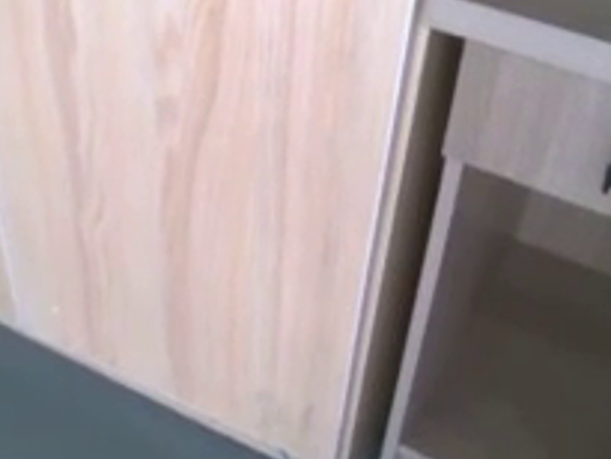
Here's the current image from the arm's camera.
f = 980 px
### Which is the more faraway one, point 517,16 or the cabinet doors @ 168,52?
the cabinet doors @ 168,52

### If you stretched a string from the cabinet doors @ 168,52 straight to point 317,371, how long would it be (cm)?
roughly 33.3 cm

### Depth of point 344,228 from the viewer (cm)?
roughly 79.9 cm

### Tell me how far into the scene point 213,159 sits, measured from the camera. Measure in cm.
roughly 81.3 cm

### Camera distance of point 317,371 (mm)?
roughly 920 mm

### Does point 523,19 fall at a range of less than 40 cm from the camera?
nope

